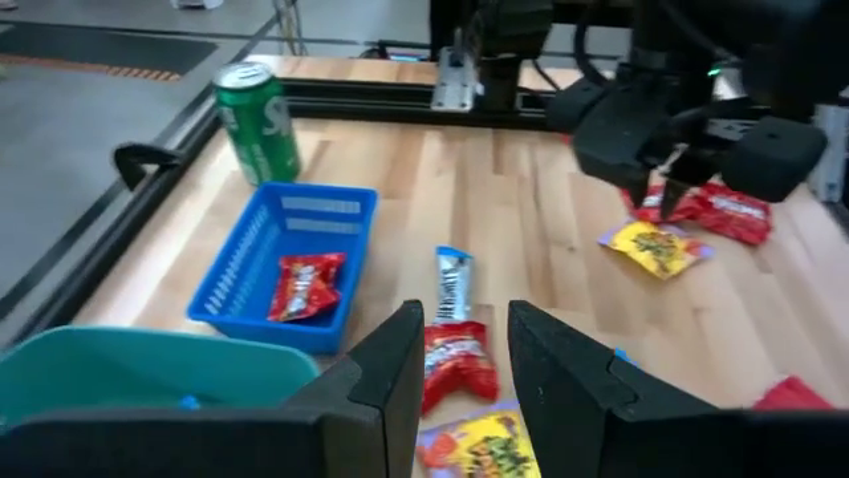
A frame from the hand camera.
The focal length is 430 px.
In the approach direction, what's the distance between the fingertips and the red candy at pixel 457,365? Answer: 169 mm.
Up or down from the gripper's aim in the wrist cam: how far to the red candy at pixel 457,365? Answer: Down 136 mm.
